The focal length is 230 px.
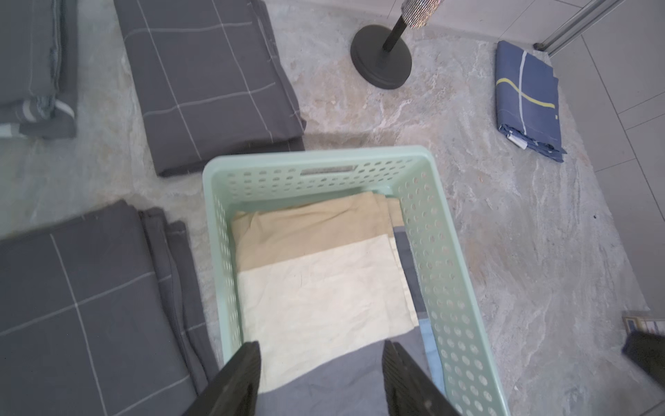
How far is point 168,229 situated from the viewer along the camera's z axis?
0.817ft

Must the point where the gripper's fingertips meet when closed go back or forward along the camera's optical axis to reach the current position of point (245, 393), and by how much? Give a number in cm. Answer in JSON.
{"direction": "back", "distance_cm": 1.8}

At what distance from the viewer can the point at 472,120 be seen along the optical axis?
430 mm

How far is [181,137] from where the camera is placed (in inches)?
10.37

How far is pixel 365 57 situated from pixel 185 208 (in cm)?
33.9

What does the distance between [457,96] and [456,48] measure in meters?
0.114

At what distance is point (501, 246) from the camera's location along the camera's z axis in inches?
14.82

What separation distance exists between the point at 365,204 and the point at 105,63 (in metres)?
0.351

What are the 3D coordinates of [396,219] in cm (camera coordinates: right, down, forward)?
(9.6, 0.9, 32.2)

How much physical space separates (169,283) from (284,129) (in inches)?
8.08

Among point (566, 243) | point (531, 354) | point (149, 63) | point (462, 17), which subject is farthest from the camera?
point (462, 17)

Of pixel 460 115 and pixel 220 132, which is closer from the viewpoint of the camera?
pixel 220 132

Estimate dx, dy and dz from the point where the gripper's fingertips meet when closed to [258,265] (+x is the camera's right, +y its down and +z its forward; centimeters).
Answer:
(-7.4, 0.3, 15.7)

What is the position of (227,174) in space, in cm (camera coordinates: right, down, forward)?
(-9.2, -3.3, 21.5)

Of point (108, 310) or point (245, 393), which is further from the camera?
point (108, 310)

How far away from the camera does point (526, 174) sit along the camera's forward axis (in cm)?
43.5

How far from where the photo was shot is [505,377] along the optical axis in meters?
0.324

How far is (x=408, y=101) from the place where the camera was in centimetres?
39.7

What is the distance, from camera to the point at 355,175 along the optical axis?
285 millimetres

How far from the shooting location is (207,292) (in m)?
0.250

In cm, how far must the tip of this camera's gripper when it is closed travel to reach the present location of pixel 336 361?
20.2

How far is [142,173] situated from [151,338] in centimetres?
16.2

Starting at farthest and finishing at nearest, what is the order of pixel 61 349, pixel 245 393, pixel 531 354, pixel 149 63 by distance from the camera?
pixel 531 354, pixel 149 63, pixel 61 349, pixel 245 393

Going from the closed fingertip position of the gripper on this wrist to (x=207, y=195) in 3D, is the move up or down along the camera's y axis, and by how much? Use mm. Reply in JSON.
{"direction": "up", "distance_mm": 64}

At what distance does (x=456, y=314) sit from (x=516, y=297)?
0.179 metres

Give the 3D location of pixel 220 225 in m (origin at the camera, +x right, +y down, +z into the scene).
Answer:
(-0.099, 0.011, 0.217)

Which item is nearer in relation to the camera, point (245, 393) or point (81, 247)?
point (245, 393)
